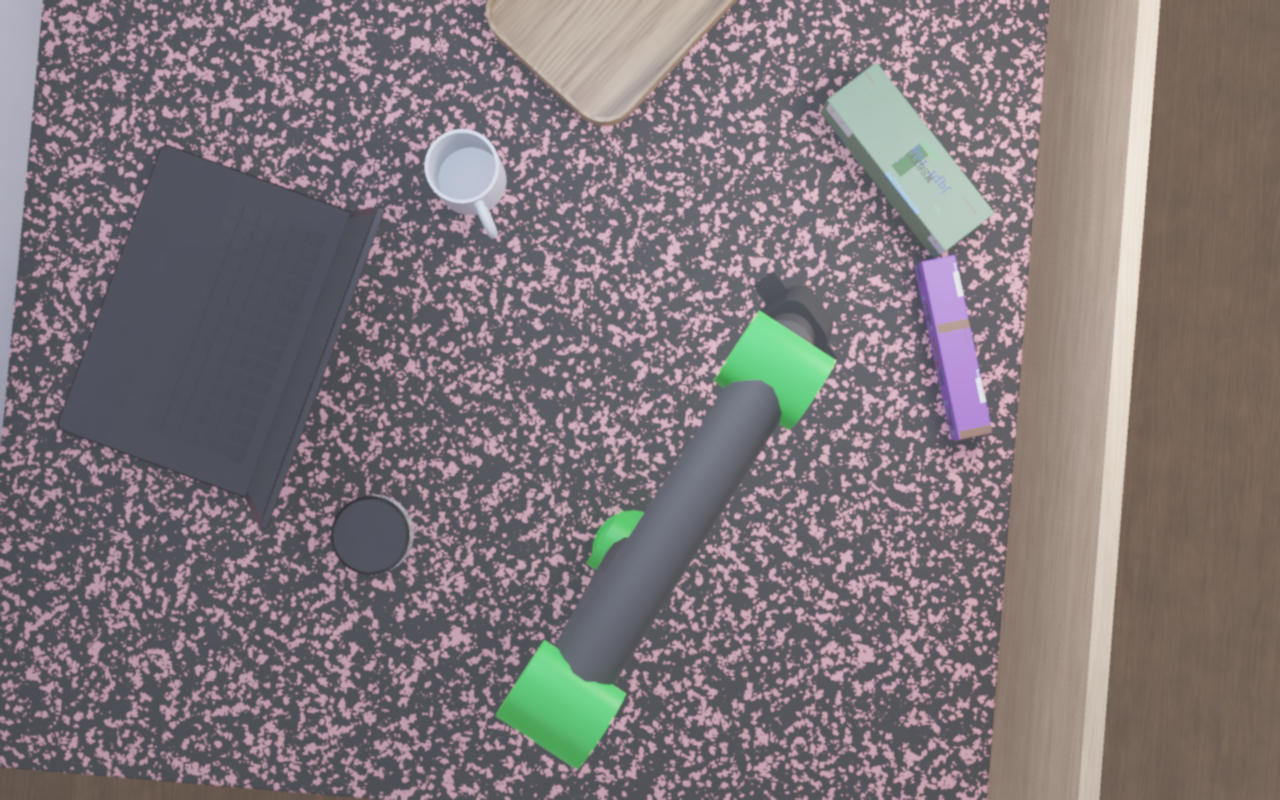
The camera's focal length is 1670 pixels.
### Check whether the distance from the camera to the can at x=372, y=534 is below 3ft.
nope

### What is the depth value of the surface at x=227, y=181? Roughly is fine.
6ft

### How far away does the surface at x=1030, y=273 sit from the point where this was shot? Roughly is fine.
7ft

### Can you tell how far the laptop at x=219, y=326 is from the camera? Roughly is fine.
6ft

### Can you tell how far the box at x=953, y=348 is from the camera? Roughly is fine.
6ft

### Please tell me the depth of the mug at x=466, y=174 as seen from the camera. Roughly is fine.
6ft

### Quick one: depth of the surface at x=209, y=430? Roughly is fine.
6ft

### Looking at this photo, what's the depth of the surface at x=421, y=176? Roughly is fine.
6ft

